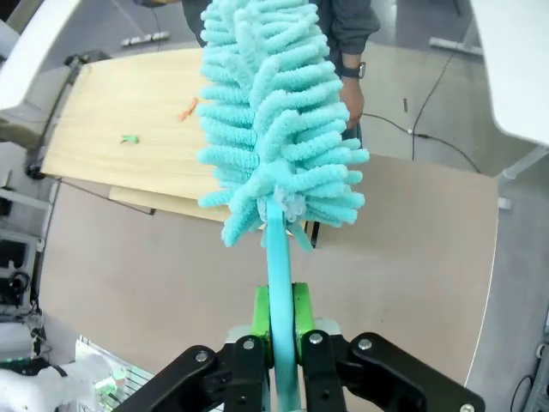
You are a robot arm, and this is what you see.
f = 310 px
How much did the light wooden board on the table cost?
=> The photo can't tell me that.
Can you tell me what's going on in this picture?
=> A black and green robot gripper holds up a fluffy teal duster over a table, with a person standing on the far side.
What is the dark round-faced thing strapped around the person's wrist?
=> It looks like a wristwatch.
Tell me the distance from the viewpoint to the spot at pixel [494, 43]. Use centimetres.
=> 64.8 cm
